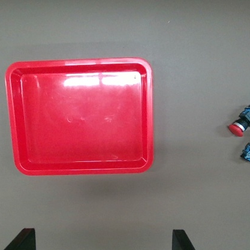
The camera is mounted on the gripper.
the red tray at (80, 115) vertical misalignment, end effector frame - Up: 10.1 cm
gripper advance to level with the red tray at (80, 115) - 40.6 cm
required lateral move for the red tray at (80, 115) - Left
